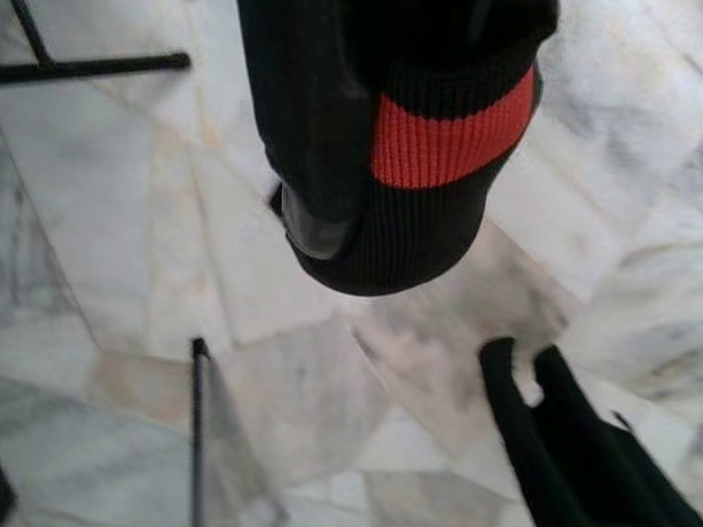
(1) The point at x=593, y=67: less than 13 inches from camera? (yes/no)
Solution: No.
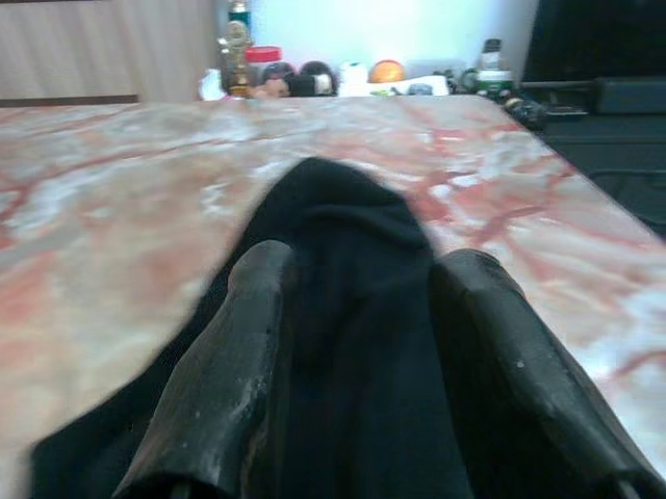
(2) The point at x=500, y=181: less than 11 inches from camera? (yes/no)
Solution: No.
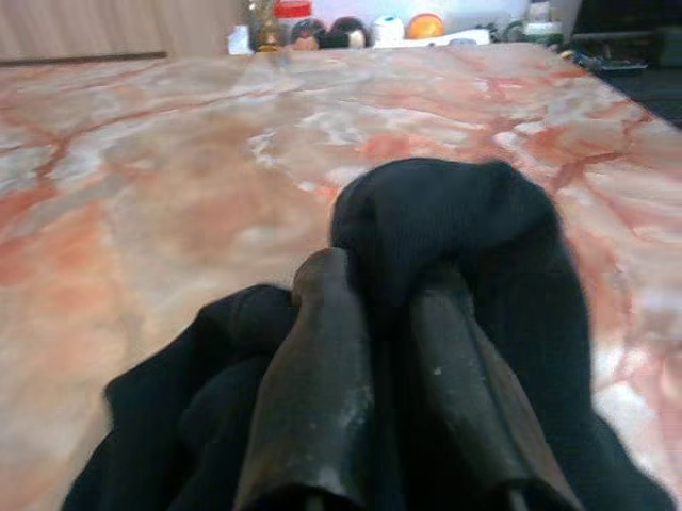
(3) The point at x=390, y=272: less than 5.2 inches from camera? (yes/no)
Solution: Yes.
